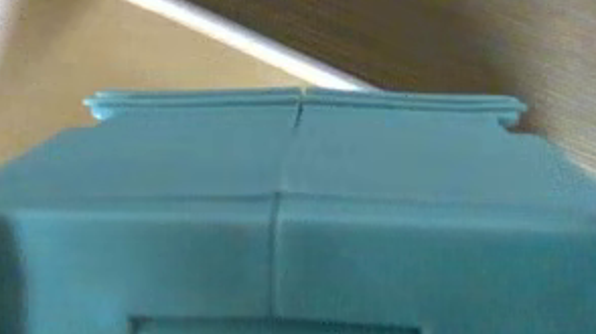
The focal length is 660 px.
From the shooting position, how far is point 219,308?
5.8cm

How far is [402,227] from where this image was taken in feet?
0.18

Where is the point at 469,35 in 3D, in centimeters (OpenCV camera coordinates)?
(6.6, -5.1, 25.5)

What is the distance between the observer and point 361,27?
0.26m

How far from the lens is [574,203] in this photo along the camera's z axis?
0.191 feet

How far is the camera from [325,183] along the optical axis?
6.5 cm

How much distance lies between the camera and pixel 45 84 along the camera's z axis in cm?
26.9

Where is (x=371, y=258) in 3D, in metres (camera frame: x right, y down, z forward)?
(0.006, 0.008, 0.056)

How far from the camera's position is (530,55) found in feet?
0.83

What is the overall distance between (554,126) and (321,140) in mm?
201

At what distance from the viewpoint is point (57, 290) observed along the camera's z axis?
0.189 feet

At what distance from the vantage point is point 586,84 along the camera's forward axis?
0.26m

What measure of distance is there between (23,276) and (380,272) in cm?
3.1

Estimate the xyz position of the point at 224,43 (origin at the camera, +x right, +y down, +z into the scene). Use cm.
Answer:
(-2.9, -4.9, 26.0)

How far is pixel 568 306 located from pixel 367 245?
0.02 m

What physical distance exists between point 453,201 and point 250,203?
0.02 meters

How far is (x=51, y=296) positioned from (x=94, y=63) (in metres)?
0.22
